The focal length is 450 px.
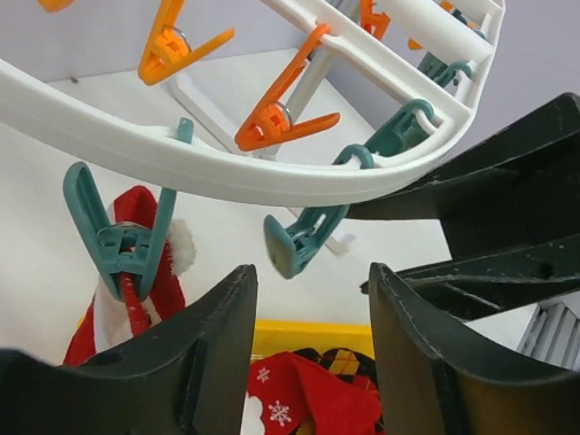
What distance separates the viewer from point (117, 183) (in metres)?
0.546

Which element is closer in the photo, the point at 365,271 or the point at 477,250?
the point at 477,250

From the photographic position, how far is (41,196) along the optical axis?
491 millimetres

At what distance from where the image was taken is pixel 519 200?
0.231 metres

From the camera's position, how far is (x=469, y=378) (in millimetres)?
59

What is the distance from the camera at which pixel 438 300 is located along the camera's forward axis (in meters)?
0.234

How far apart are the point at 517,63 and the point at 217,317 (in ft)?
2.685

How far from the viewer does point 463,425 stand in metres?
0.060

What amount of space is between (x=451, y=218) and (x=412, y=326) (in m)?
0.180

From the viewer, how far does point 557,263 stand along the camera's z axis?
19.5 cm

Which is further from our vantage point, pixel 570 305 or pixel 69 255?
pixel 570 305

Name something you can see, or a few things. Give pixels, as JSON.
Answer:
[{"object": "white round hanger", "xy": [164, 155]}]

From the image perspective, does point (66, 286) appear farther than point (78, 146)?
Yes

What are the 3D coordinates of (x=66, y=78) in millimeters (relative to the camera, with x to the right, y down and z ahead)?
(-298, -185, 605)

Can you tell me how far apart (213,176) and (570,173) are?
7.28 inches

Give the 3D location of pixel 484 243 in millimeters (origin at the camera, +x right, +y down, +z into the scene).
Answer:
(108, 15, 245)

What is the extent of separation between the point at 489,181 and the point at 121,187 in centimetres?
44.0

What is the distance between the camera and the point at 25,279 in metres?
0.435
